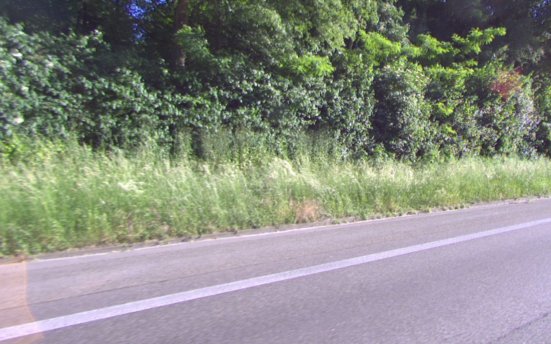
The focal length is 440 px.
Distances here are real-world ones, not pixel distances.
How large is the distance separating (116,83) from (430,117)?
44.0ft

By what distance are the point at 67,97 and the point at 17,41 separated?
155cm

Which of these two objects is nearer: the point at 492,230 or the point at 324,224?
the point at 492,230

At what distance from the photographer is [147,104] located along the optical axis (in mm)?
12545

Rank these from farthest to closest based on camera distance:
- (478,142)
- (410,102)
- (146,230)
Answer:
(478,142), (410,102), (146,230)

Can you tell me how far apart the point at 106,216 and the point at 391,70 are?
46.2ft

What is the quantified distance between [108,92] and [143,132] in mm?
1370

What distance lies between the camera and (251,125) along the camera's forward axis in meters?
14.3

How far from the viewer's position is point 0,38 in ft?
34.8

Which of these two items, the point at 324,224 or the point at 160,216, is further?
the point at 324,224

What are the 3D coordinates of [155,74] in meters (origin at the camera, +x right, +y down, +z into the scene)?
(-3.43, -2.73, 13.02)

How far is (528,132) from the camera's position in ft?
82.0

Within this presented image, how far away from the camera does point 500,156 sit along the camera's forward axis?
73.7ft

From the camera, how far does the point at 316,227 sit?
9468 millimetres

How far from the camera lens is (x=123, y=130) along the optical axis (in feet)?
38.3

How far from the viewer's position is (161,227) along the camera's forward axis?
812 cm

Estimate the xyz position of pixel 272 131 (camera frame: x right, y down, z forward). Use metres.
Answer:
(-0.07, -1.25, 14.24)

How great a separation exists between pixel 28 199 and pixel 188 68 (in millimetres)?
7417

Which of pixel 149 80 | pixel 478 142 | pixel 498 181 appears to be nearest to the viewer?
pixel 149 80

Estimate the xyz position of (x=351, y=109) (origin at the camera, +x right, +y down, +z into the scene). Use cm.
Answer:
(280, -221, 1599)

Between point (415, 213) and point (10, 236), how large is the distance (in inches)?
352

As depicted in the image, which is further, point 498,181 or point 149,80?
point 498,181

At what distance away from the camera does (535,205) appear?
13.2 meters
